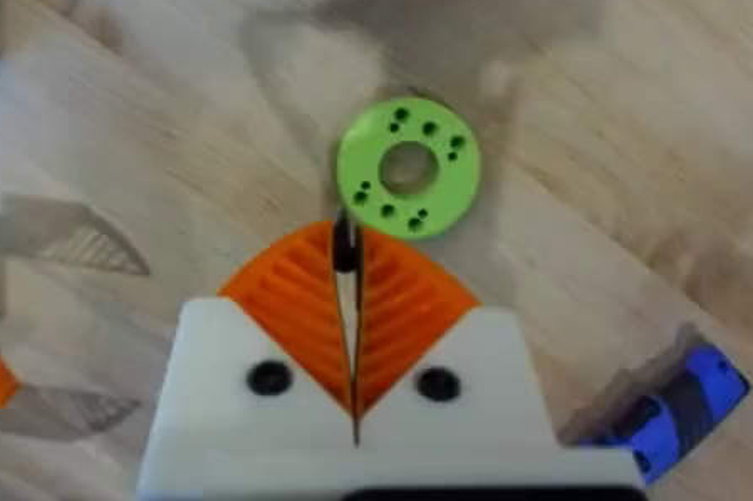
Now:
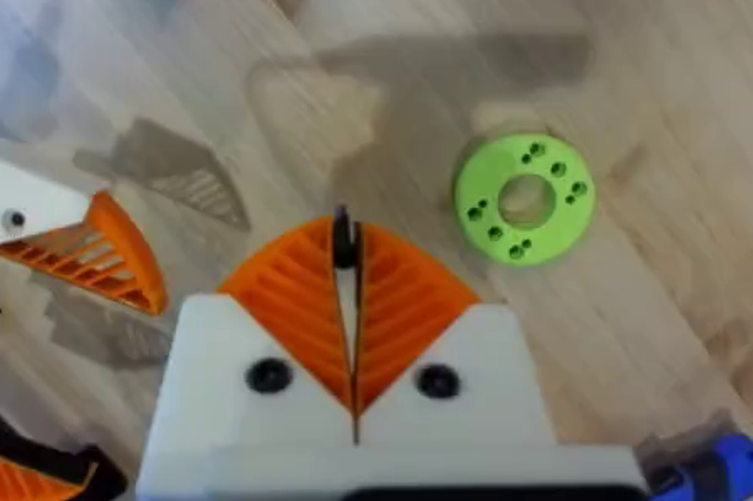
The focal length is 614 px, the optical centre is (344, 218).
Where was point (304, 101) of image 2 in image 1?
[158, 131]
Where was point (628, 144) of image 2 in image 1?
[500, 81]
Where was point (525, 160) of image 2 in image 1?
[394, 129]
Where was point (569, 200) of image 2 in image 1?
[452, 157]
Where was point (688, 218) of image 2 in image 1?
[587, 139]
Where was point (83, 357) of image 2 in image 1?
[33, 438]
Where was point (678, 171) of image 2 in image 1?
[561, 94]
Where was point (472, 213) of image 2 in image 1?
[358, 198]
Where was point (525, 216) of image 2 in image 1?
[416, 185]
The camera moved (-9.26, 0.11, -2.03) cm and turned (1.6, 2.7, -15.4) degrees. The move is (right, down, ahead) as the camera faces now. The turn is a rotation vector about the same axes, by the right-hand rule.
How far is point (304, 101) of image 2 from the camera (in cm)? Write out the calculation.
Same point in image 1: (158, 131)
Lens distortion: small
Corrected for the turn = (158, 131) rotated by (-1.6, -2.7, 15.4) degrees = (155, 97)
Disparity in x = 155 - 304 = -149 px
Pixels from centre = 155 - 344 = -189 px
Depth = (focal length · move right - pixels from centre · move ahead) / disparity = (614 · (-9.26) - (-189) · (-2.03)) / (-149) = (-5685.64 - 383.67) / (-149) = -6069.31 / (-149) = 40.7 cm
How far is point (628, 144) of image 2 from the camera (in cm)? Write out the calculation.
Same point in image 1: (500, 81)
Lens distortion: small
Corrected for the turn = (500, 81) rotated by (-1.6, -2.7, 15.4) degrees = (497, 142)
Disparity in x = 497 - 628 = -131 px
Pixels from centre = 497 - 344 = 153 px
Depth = (focal length · move right - pixels from centre · move ahead) / disparity = (614 · (-9.26) - 153 · (-2.03)) / (-131) = (-5685.64 - (-310.59)) / (-131) = -5375.05 / (-131) = 41.0 cm
